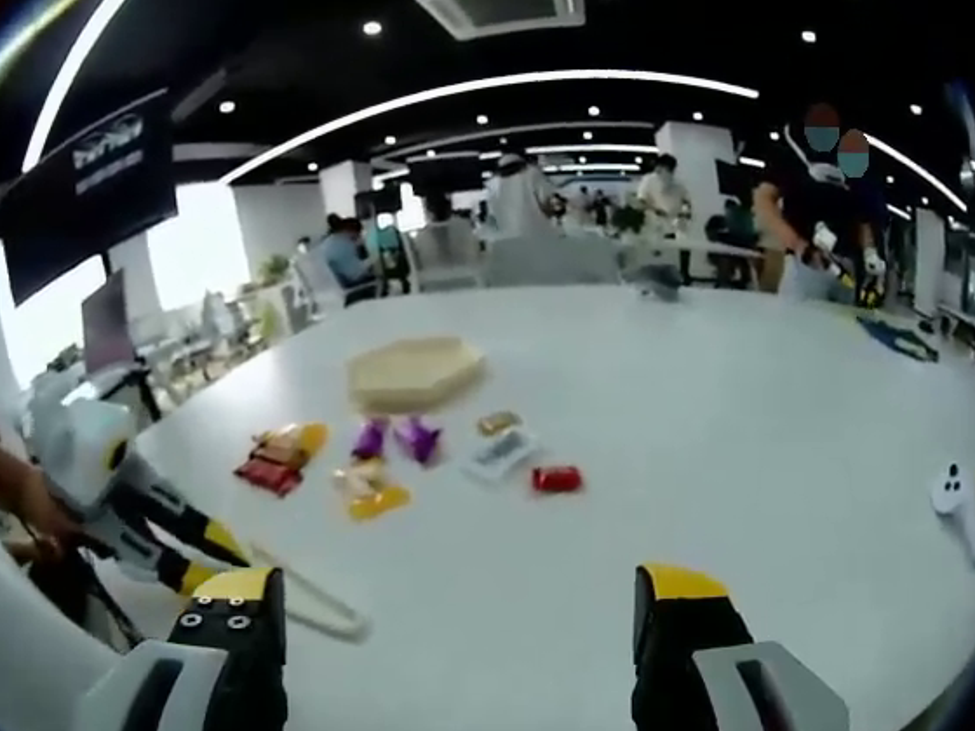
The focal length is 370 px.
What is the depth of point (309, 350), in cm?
80.8
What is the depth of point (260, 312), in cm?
378.2
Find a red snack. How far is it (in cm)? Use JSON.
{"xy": [552, 481], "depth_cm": 29.4}
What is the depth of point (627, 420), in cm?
37.1
